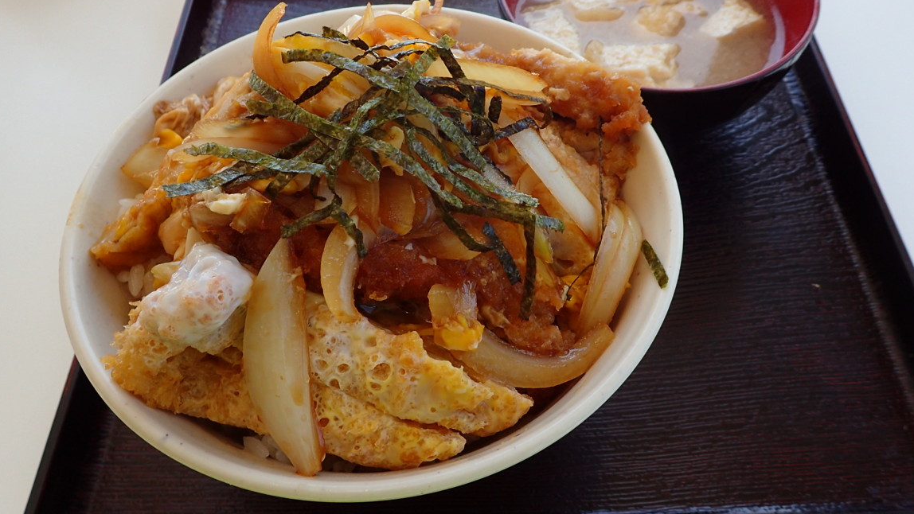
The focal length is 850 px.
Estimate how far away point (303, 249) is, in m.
0.239
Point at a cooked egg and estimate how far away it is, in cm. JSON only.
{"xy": [197, 300], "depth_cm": 21.2}
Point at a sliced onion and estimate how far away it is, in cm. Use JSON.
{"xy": [283, 359], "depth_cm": 22.5}
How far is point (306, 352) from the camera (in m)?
0.229
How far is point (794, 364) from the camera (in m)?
0.295
